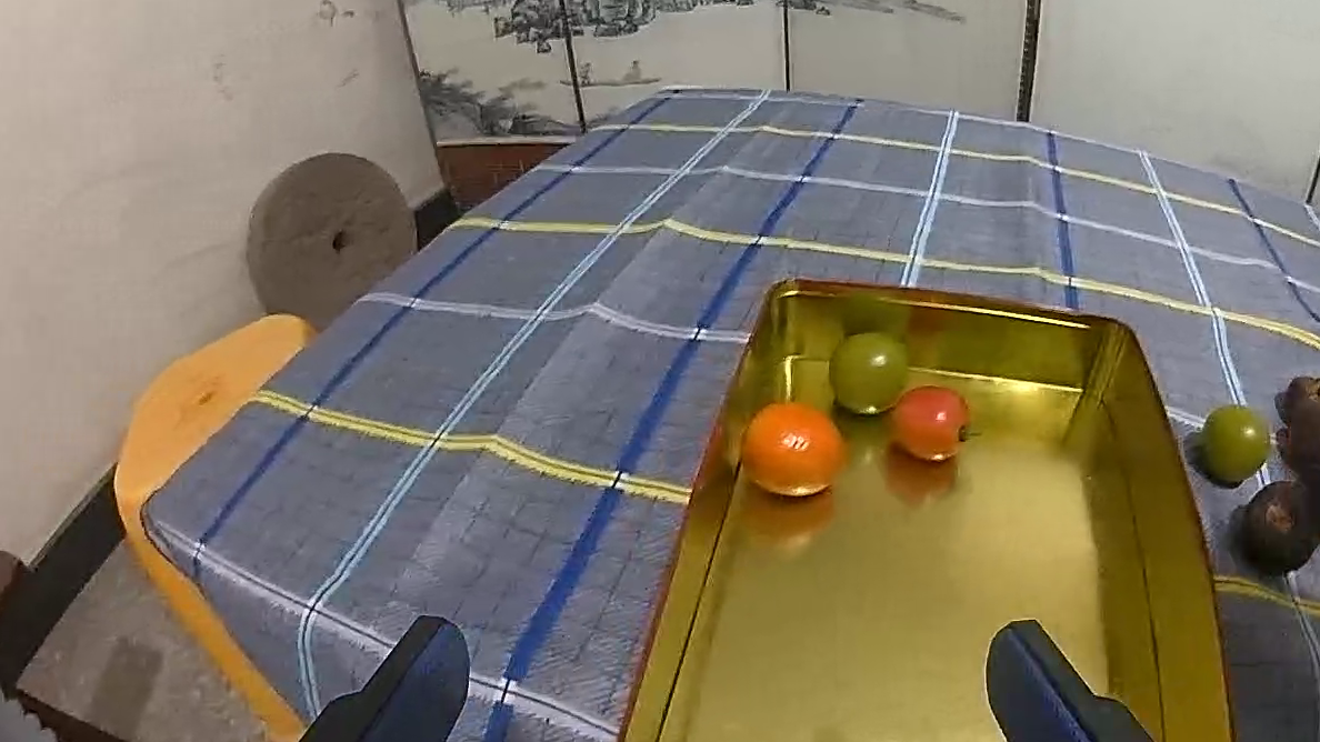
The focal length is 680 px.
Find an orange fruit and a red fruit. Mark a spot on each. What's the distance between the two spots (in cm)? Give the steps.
Orange fruit: pixel (792, 448), depth ≈ 26.1 cm
Red fruit: pixel (930, 422), depth ≈ 27.5 cm
Offset in the image plane ≈ 6.0 cm
Depth offset = 27.5 - 26.1 = 1.4 cm
Distance = sqrt(offset in the image plane^2 + depth offset^2) = sqrt(6.0^2 + 1.4^2) = 6.2 cm
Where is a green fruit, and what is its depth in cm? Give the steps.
Location: (869, 371)
Edge pixels: (865, 332), (874, 415)
Apparent span = sqrt((874 - 865)^2 + (415 - 332)^2) = 83 px
Physical span ≈ 3.7 cm
Distance = focal length * physical span / apparent span = 680 * 3.7 / 83 = 30.3 cm
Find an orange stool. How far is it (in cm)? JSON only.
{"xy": [201, 415], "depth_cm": 60.8}
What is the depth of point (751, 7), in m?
1.10
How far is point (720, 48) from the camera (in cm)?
118.3
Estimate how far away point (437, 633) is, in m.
0.10
